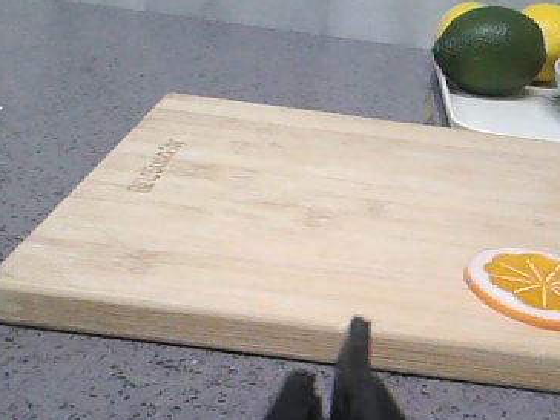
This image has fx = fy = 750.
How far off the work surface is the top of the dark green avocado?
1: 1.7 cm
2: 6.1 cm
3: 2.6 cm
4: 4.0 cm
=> 2: 6.1 cm
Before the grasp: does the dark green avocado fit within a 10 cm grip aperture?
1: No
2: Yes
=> 2: Yes
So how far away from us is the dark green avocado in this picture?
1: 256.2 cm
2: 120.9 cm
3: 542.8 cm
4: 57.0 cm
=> 4: 57.0 cm
